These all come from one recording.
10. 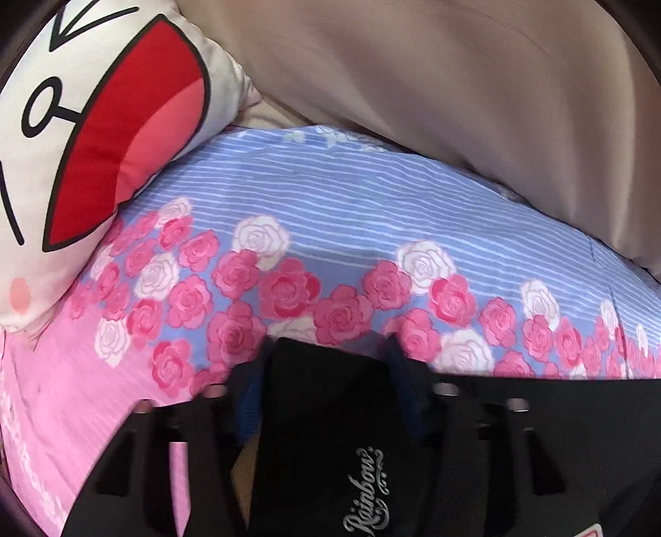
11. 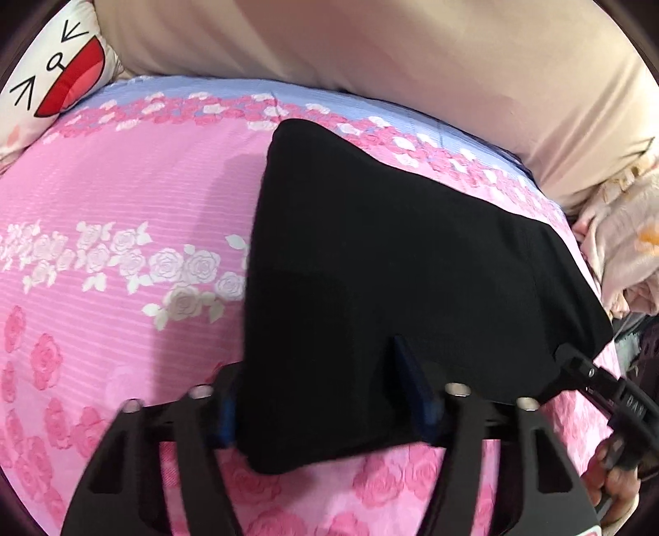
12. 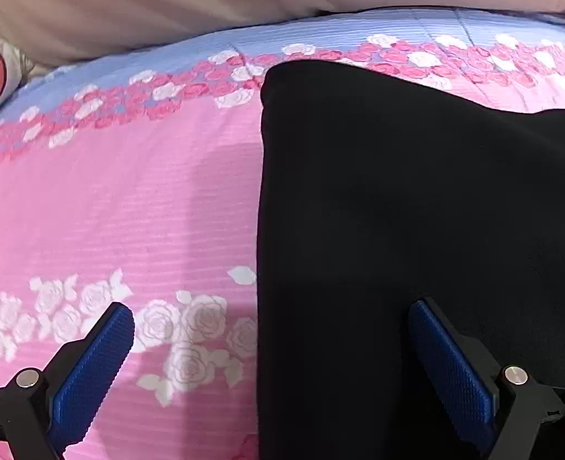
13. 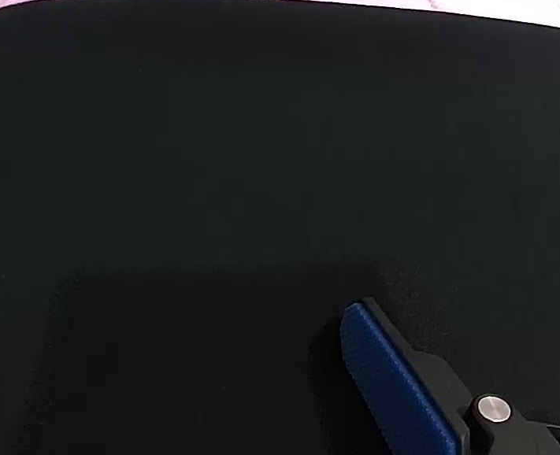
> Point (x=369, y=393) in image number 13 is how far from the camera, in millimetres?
108 mm
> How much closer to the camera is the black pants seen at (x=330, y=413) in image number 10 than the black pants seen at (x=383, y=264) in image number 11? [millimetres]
50 mm
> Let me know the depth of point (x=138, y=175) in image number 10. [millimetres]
149 mm
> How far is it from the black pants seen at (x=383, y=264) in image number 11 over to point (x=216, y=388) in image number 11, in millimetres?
112 mm
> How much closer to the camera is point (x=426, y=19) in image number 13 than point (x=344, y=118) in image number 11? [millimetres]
147 mm
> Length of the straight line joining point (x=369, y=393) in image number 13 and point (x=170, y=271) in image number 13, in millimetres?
62 mm
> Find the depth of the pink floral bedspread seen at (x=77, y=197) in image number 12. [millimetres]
235 mm
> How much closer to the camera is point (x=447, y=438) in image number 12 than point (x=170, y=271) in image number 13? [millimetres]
42 mm
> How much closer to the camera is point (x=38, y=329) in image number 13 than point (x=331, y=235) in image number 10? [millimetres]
42 mm
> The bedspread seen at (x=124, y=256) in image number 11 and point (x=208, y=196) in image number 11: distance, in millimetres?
81 mm
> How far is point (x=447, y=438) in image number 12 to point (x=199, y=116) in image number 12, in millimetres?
288 mm
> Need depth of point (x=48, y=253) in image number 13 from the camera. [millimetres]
130 mm
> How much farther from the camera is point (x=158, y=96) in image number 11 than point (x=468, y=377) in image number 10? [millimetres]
153 mm
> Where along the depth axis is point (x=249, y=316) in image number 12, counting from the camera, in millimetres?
161 mm
